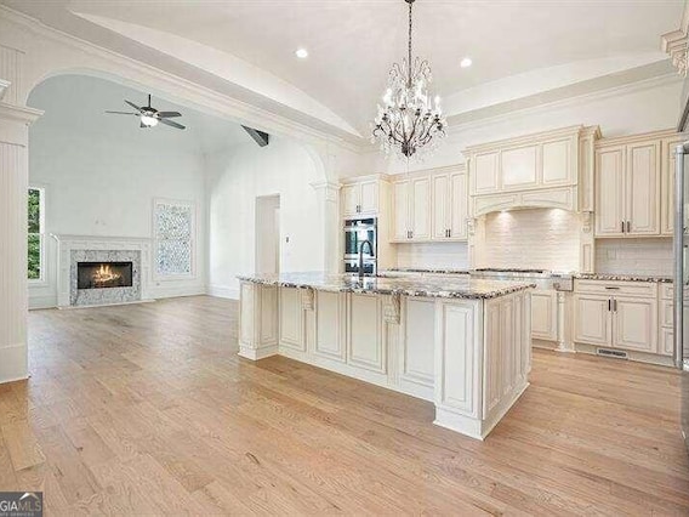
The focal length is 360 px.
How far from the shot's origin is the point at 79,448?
206 centimetres

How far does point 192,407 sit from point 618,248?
16.0ft

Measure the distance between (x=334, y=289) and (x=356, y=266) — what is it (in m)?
3.66

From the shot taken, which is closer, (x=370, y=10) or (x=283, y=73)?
(x=370, y=10)

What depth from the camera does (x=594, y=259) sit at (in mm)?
4333

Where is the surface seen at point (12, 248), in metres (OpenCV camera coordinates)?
(-2.77, -0.09, 3.11)

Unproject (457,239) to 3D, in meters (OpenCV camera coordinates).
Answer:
(1.70, -0.28, 5.33)

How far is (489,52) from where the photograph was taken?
420cm

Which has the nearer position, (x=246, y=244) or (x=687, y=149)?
(x=687, y=149)

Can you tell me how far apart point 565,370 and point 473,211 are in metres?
2.35

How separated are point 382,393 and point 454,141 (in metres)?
4.41

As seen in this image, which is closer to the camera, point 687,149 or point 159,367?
point 687,149

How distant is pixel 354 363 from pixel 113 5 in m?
3.87

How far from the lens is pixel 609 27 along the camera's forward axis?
11.7 feet

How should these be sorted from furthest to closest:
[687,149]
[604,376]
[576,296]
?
[576,296]
[604,376]
[687,149]

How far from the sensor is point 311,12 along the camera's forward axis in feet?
11.9

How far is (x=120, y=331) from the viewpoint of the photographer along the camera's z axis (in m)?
5.05

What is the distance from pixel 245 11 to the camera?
360cm

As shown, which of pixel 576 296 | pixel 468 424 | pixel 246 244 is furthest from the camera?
pixel 246 244

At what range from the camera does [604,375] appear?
326 cm

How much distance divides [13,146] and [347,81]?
3738 millimetres

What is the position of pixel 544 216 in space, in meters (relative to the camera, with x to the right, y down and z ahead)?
(2.69, -0.56, 4.75)

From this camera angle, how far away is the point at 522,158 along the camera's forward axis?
4.52 meters
